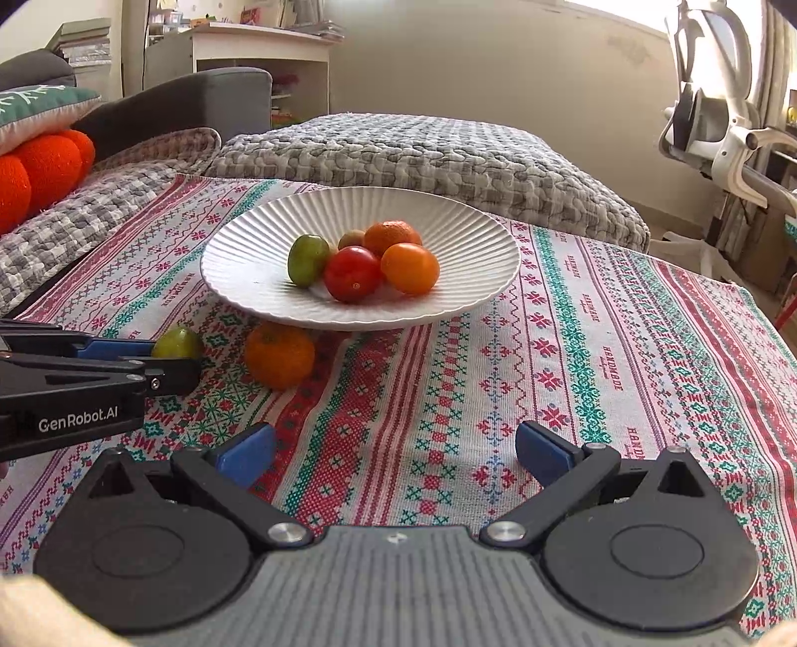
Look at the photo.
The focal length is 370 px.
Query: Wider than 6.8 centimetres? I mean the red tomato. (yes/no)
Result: No.
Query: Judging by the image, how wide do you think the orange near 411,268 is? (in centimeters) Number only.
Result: 3.5
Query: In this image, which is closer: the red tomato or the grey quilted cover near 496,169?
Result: red tomato
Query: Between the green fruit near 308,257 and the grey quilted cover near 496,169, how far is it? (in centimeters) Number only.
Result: 28.1
